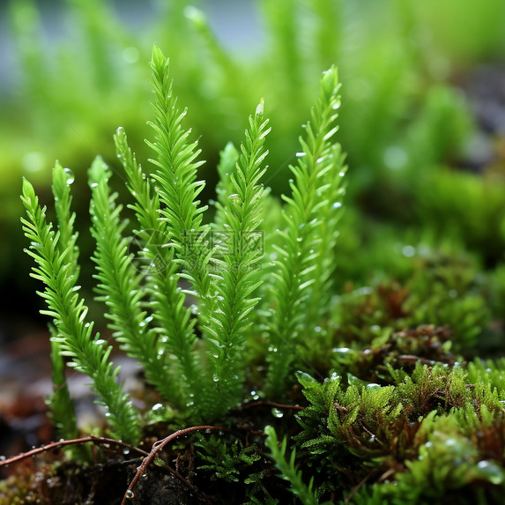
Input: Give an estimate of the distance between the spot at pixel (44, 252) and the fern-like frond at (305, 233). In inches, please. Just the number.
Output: 2.2
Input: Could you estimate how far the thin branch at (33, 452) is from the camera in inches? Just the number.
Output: 5.7
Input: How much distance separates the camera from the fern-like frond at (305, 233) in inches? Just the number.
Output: 5.7
